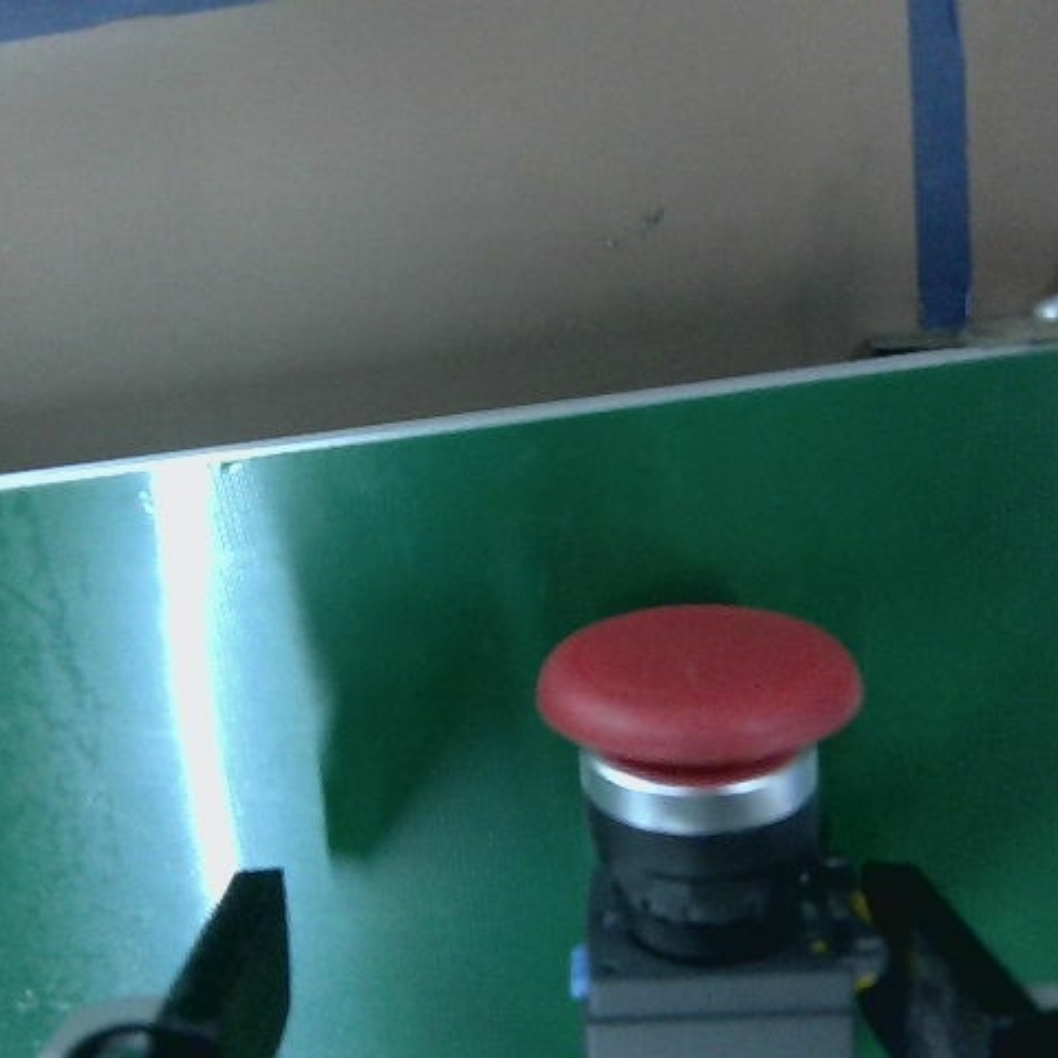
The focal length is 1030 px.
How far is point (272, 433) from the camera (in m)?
0.220
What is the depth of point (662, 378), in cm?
21.0
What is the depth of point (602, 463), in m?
0.145
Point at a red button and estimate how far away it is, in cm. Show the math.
Location: (699, 695)
Opposite edges: (538, 694), (860, 694)
Size in pixels = 860 − 538 = 322 px
Actual size ≈ 4.1 cm
Depth = focal length × actual size / size in pixels = 1030 × 4.1 / 322 = 13.1 cm
